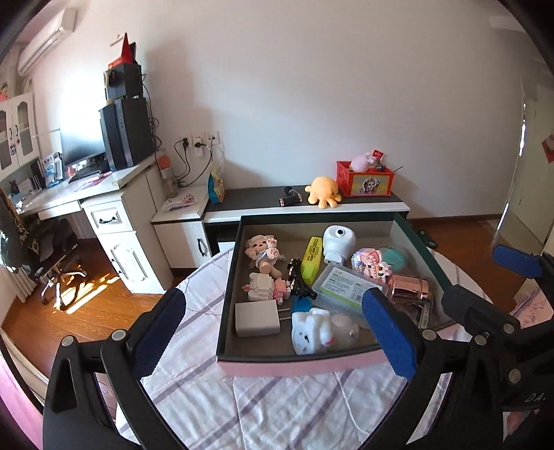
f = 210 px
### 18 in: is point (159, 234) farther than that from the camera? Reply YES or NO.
YES

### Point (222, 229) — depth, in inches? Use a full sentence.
The estimated depth of point (222, 229) from the camera is 43.9 in.

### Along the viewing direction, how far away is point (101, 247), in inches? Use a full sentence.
From where the picture was taken, point (101, 247) is about 59.2 in away.

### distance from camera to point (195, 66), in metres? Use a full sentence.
The camera sees point (195, 66) at a depth of 0.925 m.

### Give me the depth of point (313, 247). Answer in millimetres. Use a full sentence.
Measured from the camera, point (313, 247) is 335 mm away.

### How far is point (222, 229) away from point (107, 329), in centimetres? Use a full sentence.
Between point (222, 229) and point (107, 329), the distance is 95.8 cm.

